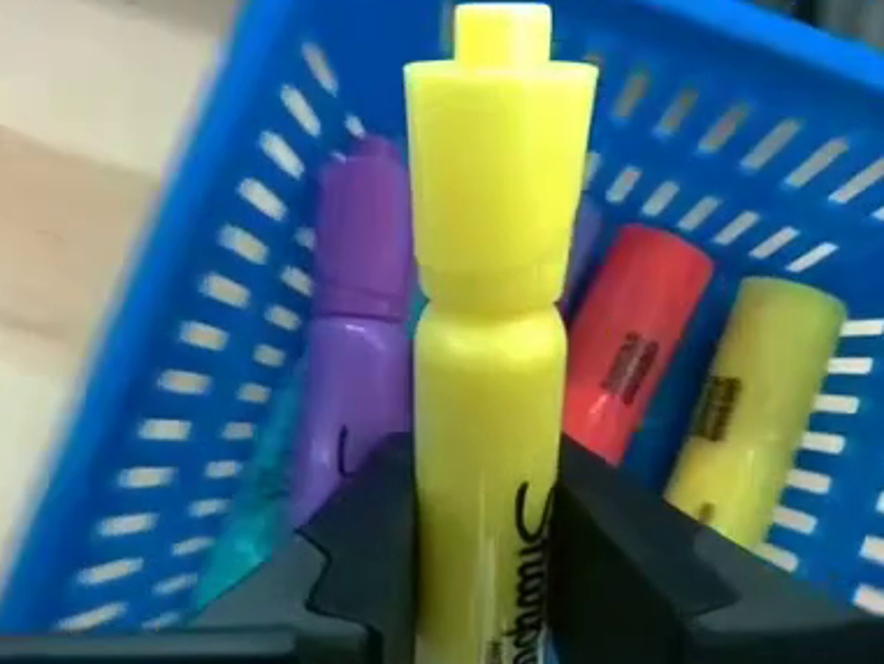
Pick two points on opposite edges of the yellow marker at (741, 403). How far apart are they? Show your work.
True size ≈ 1.9 cm
Endpoints: (704, 390), (807, 427)
Size in the image = √((807 - 704)² + (427 - 390)²) = 109 px
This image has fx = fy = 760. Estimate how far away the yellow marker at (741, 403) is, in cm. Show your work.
Depth = focal length × true size / size in the image = 760 × 1.9 / 109 = 13.2 cm
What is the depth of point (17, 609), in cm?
9.7
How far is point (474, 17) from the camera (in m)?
0.076
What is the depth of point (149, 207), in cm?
15.4
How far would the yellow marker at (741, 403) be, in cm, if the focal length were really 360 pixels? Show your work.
Depth = focal length × true size / size in the image = 360 × 1.9 / 109 = 6.3 cm
